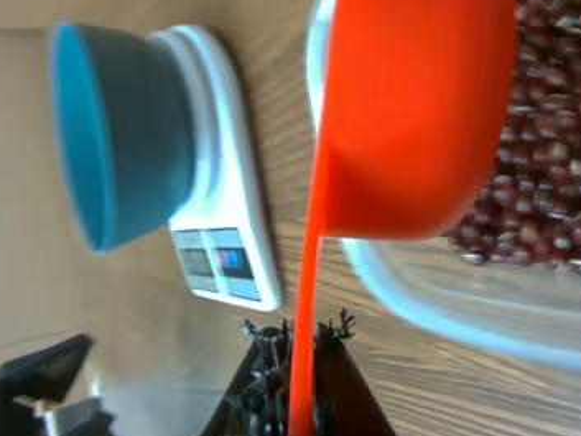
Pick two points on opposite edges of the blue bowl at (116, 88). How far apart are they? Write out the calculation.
Actual size ≈ 13.8 cm
Edges: (106, 29), (142, 234)
Size in pixels = √((142 - 106)² + (234 - 29)²) = 208 px
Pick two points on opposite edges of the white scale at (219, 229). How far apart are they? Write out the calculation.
Actual size ≈ 21.4 cm
Edges: (181, 25), (233, 303)
Size in pixels = √((233 - 181)² + (303 - 25)²) = 283 px
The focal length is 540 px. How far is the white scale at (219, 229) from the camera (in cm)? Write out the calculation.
Depth = focal length × actual size / size in pixels = 540 × 21.4 / 283 = 40.8 cm
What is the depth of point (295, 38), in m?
0.318
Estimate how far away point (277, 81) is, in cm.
34.1
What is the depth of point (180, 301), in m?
0.567
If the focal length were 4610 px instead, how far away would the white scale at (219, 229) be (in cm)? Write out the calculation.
Depth = focal length × actual size / size in pixels = 4610 × 21.4 / 283 = 348.6 cm
